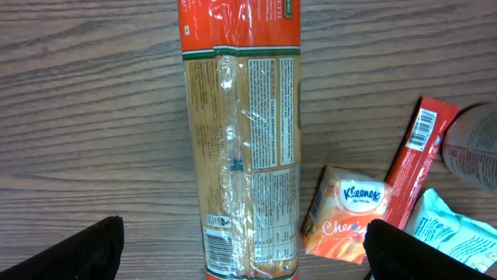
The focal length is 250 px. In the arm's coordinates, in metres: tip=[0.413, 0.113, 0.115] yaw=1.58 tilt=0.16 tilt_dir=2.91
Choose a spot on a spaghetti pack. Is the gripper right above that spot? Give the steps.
Spaghetti pack: pixel (245, 140)
Where the gripper would land: (242, 156)
Error right in the picture: about 0.002 m
Error up in the picture: about 0.012 m
Picture right, in the arm's axes = (cos(yaw), sin(yaw)) = (cos(1.58), sin(1.58)) = (-0.009, 1.000)
Picture up, in the arm's axes = (-sin(yaw), cos(yaw)) = (-1.000, -0.009)
Move = error right * picture right + error up * picture up = 0.002 * (-0.009, 1.000) + 0.012 * (-1.000, -0.009) = (-0.012, 0.002) m
Goal = tip + move = (0.413, 0.113) + (-0.012, 0.002) = (0.401, 0.115) m
Length of the move = sqrt((-0.012)^2 + 0.002^2) = 0.012 m
Lined up (within 0.02 m)? 0.012 < 0.02, so yes
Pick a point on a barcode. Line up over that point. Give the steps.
Barcode: pixel (219, 241)
Where the gripper would land: (242, 156)
Error right in the picture: about -0.018 m
Error up in the picture: about -0.075 m
Picture right, in the arm's axes = (cos(yaw), sin(yaw)) = (cos(1.58), sin(1.58)) = (-0.009, 1.000)
Picture up, in the arm's axes = (-sin(yaw), cos(yaw)) = (-1.000, -0.009)
Move = error right * picture right + error up * picture up = -0.018 * (-0.009, 1.000) + (-0.075) * (-1.000, -0.009) = (0.075, -0.017) m
Goal = tip + move = (0.413, 0.113) + (0.075, -0.017) = (0.488, 0.096) m
Length of the move = sqrt(0.075^2 + (-0.017)^2) = 0.077 m
Lined up before the move (within 0.02 m)? 0.077 >= 0.02, so no
